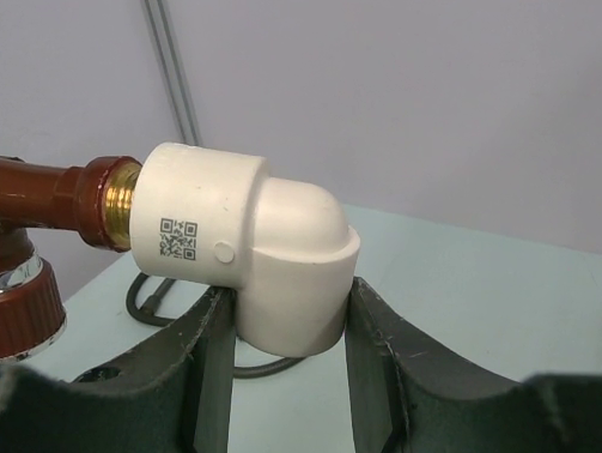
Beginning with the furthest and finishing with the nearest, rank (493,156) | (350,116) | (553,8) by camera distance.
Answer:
(350,116) → (493,156) → (553,8)

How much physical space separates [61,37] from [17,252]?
0.64 metres

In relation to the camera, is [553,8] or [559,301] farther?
[559,301]

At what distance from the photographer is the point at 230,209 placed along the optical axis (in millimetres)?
113

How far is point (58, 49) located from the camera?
67.4cm

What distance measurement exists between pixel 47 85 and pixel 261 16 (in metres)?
0.33

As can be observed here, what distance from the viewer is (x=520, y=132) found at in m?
0.61

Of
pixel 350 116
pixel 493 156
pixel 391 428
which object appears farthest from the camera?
pixel 350 116

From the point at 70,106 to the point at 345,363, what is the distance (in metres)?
0.55

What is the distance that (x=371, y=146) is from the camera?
0.74m

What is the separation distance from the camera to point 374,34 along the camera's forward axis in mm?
637

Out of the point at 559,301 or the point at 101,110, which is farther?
the point at 101,110

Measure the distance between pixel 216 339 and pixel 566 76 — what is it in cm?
59.0

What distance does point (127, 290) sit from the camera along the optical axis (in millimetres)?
706

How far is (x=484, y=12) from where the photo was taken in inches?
21.90

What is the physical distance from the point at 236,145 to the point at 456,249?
1.449 feet

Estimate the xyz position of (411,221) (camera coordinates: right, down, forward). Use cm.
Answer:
(17.9, -0.8, 76.7)

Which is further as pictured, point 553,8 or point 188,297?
point 188,297

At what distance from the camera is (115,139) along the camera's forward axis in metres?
0.79

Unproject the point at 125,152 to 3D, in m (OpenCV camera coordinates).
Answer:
(-0.305, -0.127, 0.809)

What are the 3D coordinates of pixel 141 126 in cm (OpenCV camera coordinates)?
(-28.2, -17.7, 82.8)

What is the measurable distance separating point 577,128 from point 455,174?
16.7 centimetres

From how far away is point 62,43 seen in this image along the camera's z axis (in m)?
0.68
